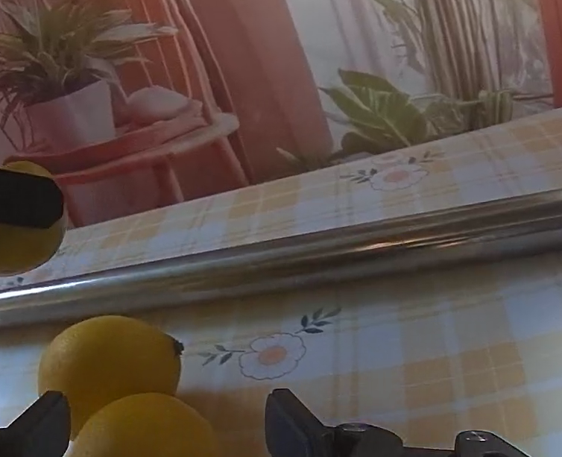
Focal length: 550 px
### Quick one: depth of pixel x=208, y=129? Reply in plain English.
Looking through the camera, pixel x=208, y=129 is about 707mm away.

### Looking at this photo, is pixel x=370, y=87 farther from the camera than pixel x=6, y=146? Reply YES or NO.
NO

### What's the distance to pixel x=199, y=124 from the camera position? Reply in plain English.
Looking through the camera, pixel x=199, y=124 is about 703mm away.

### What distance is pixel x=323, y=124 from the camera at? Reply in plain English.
The camera is separated from pixel x=323, y=124 by 679mm.

